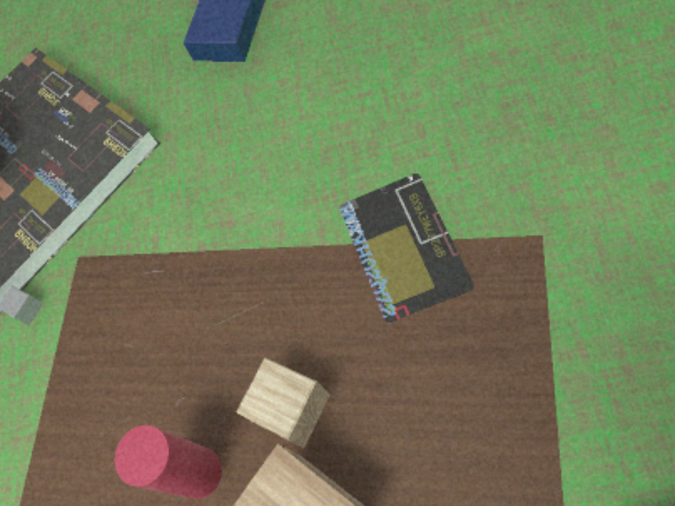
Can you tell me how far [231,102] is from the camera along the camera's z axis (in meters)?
0.473

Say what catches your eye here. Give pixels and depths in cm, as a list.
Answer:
- block (284, 401): 33.5 cm
- cylinder (167, 463): 29.9 cm
- card (405, 247): 39.2 cm

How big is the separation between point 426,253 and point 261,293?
0.340ft

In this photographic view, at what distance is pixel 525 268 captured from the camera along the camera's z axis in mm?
371

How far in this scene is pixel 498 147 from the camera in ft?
1.340

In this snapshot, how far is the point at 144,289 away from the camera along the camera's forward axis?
16.57 inches

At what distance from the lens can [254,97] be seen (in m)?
0.470

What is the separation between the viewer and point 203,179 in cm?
44.9

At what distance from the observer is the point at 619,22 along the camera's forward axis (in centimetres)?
42.7

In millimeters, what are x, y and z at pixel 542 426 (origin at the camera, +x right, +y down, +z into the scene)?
(103, 88, 334)

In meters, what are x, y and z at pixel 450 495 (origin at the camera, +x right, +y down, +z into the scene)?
(0.056, 0.122, 0.330)

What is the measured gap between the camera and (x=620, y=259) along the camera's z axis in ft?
1.190
